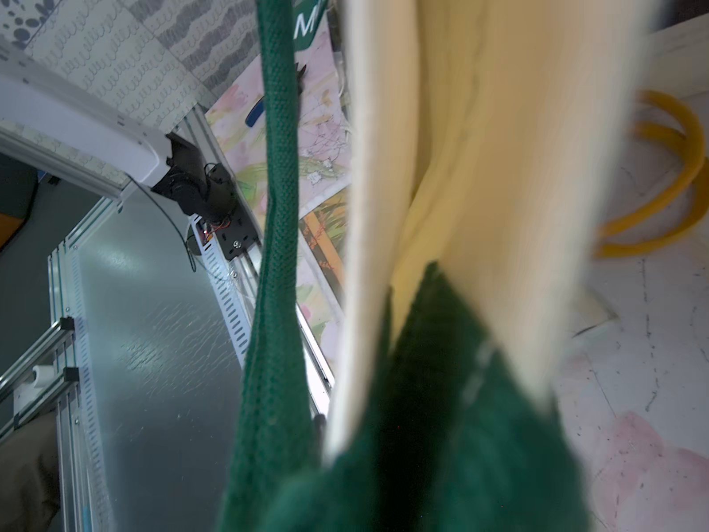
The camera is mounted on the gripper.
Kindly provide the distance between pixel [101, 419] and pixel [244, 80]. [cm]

~70.0 cm.

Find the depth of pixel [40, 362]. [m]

~0.643 m.

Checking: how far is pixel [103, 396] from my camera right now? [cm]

~55.1 cm.

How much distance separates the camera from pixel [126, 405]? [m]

~0.523 m.

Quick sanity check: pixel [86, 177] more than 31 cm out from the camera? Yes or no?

Yes.

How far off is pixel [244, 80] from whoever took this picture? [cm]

~62.7 cm.

